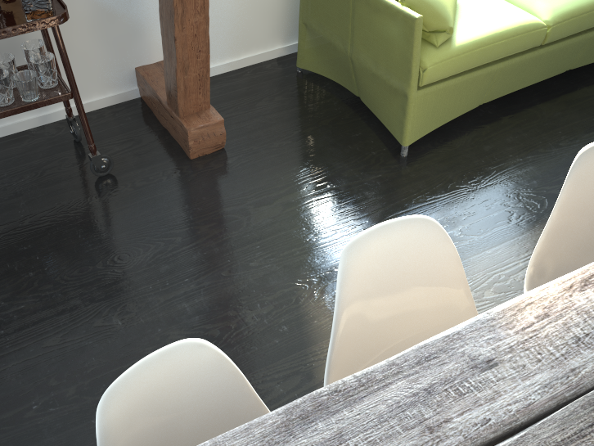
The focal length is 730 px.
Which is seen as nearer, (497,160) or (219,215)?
(219,215)

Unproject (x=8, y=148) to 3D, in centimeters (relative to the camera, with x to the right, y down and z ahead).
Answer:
(-130, -34, 321)

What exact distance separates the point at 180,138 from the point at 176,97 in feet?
0.65

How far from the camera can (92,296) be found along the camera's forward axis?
98.8 inches

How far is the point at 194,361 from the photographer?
1.33 meters

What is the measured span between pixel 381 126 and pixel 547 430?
2.26m

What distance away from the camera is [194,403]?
53.6 inches

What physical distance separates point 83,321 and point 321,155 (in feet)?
4.15

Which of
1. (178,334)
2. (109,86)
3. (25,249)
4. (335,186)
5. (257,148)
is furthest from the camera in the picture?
(109,86)

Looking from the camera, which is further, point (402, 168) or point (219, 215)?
point (402, 168)

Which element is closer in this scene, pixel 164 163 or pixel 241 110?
pixel 164 163

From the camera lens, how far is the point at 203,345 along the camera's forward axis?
1338 millimetres

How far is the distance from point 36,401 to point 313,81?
6.94 feet

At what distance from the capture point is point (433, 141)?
3226 mm

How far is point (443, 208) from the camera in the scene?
2879mm

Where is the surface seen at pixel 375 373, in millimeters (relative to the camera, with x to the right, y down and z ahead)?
(140, 268, 1292)

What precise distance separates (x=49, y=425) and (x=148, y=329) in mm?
451

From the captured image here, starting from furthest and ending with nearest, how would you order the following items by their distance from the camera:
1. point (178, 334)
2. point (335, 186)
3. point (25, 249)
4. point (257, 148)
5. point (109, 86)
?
point (109, 86) → point (257, 148) → point (335, 186) → point (25, 249) → point (178, 334)

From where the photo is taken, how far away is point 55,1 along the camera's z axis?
269 centimetres

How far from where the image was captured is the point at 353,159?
3131 millimetres

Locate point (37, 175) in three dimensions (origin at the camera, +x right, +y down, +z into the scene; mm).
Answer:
(-1111, -204, 3054)

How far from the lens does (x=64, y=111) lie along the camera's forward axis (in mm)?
3371

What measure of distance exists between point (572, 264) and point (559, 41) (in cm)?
168
